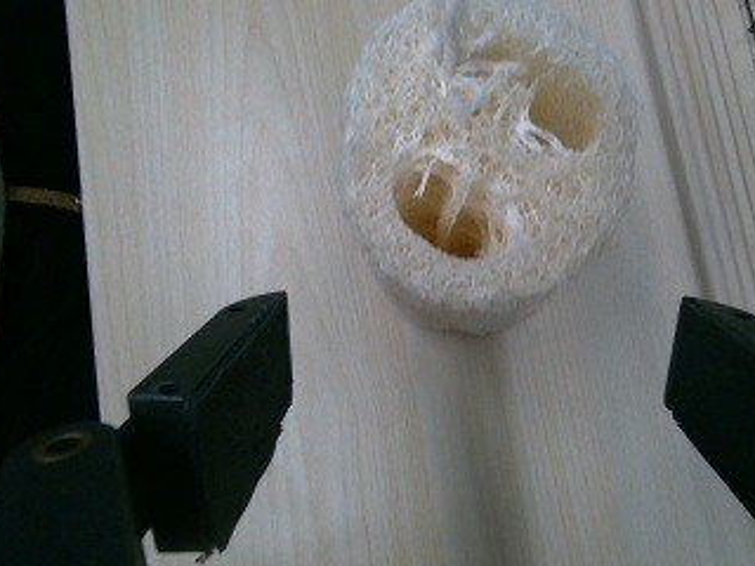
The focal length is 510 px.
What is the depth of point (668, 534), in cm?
16.3
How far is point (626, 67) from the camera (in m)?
0.182
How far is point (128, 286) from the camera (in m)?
0.178
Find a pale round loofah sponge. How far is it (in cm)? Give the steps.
Position in the image: (489, 152)
Edge pixels: (343, 166), (631, 166)
Size in pixels = 631 - 343 = 288 px
Actual size ≈ 5.6 cm
Depth = focal length * actual size / size in pixels = 510 * 5.6 / 288 = 9.9 cm
